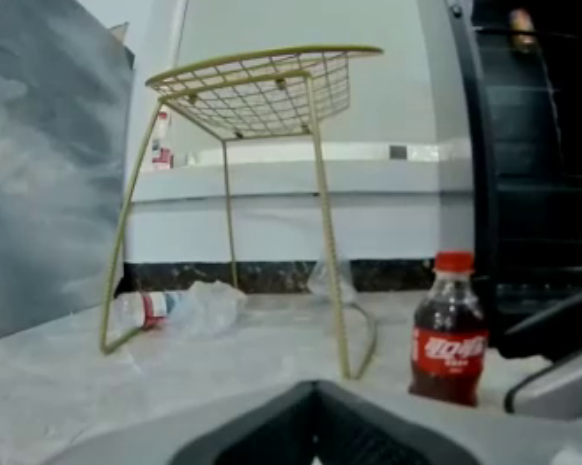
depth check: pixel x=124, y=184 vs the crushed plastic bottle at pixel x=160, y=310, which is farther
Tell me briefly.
It's pixel x=124, y=184.
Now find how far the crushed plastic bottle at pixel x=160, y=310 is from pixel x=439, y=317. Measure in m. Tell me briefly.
About 0.473 m apart.
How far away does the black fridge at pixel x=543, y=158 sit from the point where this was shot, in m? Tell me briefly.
0.499 m, roughly.
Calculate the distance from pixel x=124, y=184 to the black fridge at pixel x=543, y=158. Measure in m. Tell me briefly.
approx 1.198 m
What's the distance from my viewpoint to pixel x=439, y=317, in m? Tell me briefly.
About 0.179 m.
